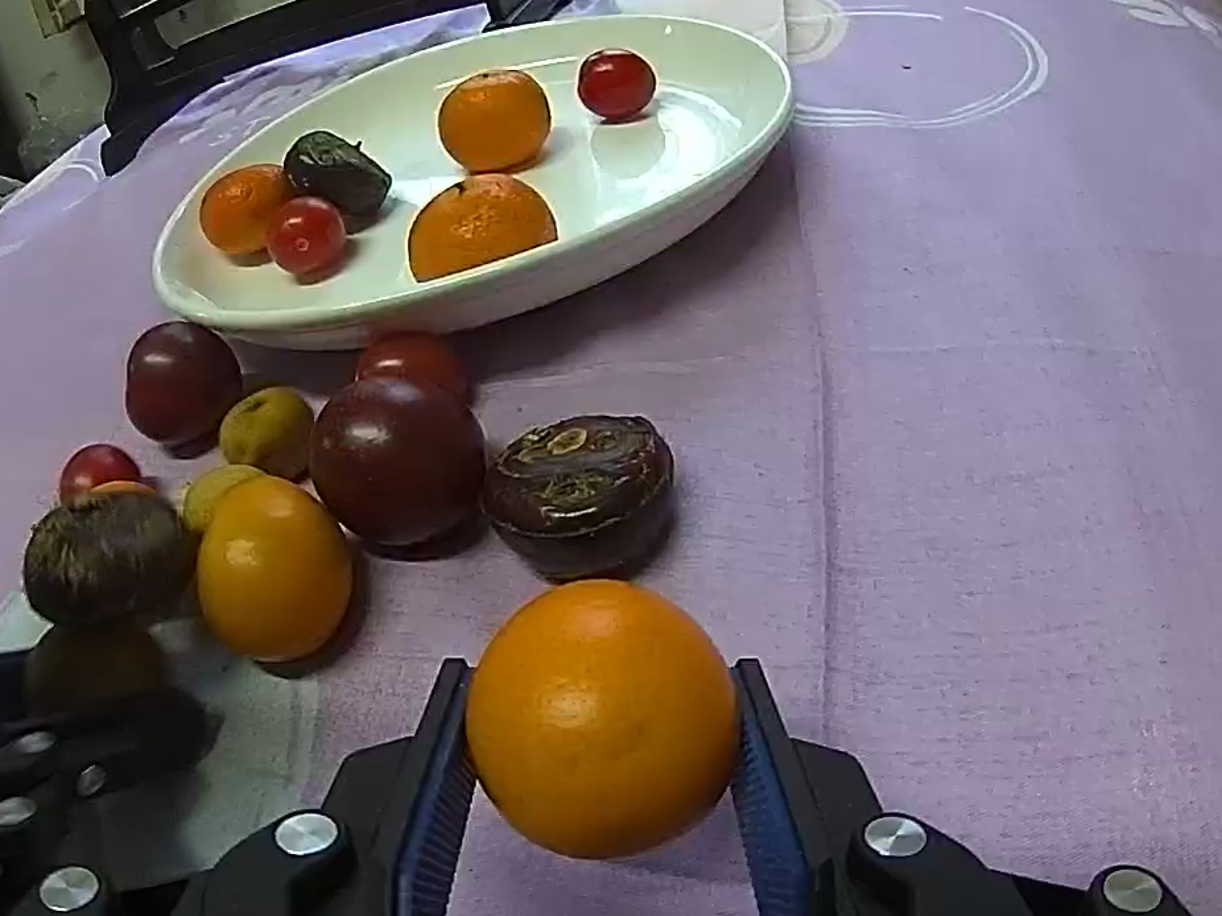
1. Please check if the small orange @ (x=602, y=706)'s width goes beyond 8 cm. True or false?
false
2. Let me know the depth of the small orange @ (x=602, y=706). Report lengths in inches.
3.7 in
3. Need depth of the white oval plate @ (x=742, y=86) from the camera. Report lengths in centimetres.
29.5 cm
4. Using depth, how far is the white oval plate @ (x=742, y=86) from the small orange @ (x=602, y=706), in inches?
10.9 in
